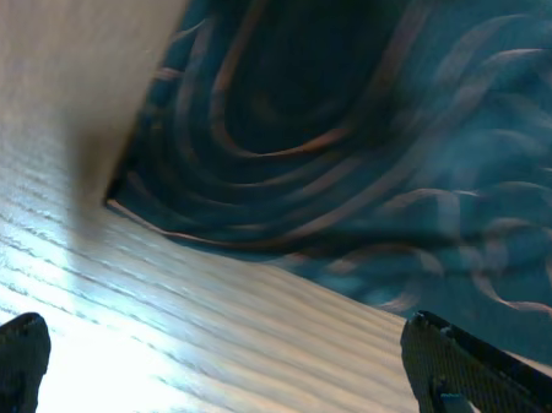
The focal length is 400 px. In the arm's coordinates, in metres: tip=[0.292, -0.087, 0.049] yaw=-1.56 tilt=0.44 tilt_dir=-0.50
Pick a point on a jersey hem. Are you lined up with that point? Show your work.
Jersey hem: pixel (347, 131)
Going straight down, the gripper lands at: (188, 266)
Offset right in the picture ≈ 0.066 m
Offset up in the picture ≈ 0.054 m
Picture right, in the arm's axes = (cos(yaw), sin(yaw)) = (cos(-1.56), sin(-1.56)) = (0.011, -1.000)
Picture up, in the arm's axes = (-sin(yaw), cos(yaw)) = (1.000, 0.011)
Move = offset right * picture right + offset up * picture up = 0.066 * (0.011, -1.000) + 0.054 * (1.000, 0.011) = (0.055, -0.065) m
New position = tip + move = (0.292, -0.087) + (0.055, -0.065) = (0.347, -0.152) m
Length of the move = sqrt(0.055^2 + (-0.065)^2) = 0.085 m
Lined up (within 0.02 m)? 0.085 >= 0.02, so no
